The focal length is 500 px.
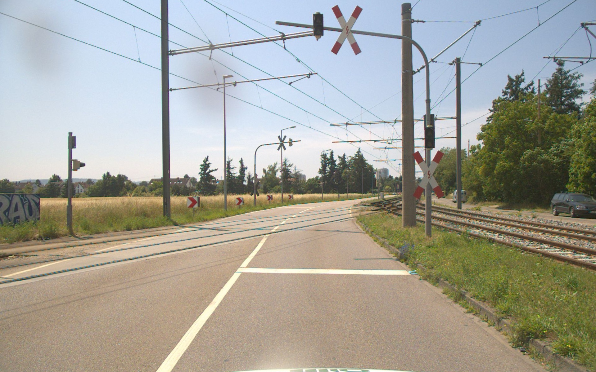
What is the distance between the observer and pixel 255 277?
8598mm

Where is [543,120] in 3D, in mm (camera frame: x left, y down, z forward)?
(-24558, -6144, 51235)

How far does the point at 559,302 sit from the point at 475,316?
954mm

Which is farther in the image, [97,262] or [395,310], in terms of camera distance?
[97,262]

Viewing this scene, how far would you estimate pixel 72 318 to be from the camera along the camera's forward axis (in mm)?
5794

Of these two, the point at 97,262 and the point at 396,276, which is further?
the point at 97,262

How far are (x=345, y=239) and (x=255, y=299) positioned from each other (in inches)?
330

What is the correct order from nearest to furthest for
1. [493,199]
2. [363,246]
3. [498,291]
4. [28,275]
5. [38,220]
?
[498,291] → [28,275] → [363,246] → [38,220] → [493,199]

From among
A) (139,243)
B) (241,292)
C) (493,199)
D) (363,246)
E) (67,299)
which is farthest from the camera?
(493,199)

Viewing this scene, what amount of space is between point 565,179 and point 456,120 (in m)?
10.8

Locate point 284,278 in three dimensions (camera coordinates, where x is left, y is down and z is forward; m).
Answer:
(0.32, 1.56, 8.55)

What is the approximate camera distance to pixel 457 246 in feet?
35.1

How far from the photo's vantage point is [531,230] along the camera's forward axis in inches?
747

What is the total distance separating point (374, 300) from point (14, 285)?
5.53 metres

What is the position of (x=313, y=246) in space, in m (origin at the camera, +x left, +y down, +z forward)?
(-0.28, 1.60, 13.14)

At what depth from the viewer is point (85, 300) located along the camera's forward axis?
6716mm

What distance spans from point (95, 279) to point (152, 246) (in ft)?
17.1

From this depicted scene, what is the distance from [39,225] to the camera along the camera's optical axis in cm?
1630

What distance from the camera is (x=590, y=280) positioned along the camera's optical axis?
6.79 meters

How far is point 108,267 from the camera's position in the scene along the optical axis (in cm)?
943

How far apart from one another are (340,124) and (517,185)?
1737cm

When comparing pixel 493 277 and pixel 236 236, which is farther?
pixel 236 236

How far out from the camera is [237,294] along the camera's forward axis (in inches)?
284
